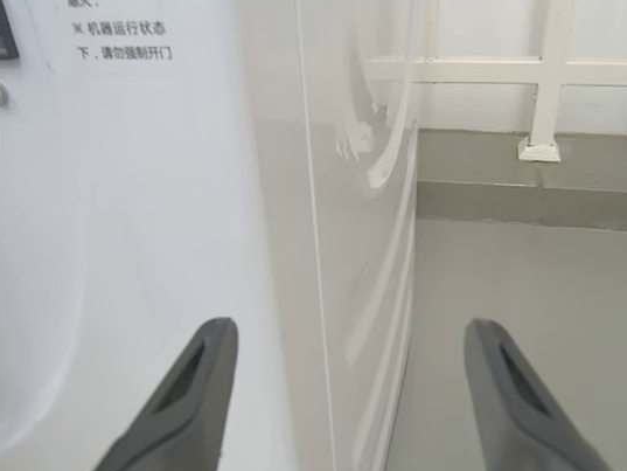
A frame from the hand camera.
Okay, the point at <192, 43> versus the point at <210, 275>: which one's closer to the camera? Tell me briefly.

The point at <192, 43>, by the look of it.

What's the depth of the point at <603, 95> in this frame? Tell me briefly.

Looks like 999 millimeters.

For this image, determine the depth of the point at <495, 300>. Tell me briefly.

Approximately 745 millimeters.

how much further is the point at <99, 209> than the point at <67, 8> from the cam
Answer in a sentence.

It's 34 millimeters deeper.

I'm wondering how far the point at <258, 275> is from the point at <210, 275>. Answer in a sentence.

It's about 16 millimeters.

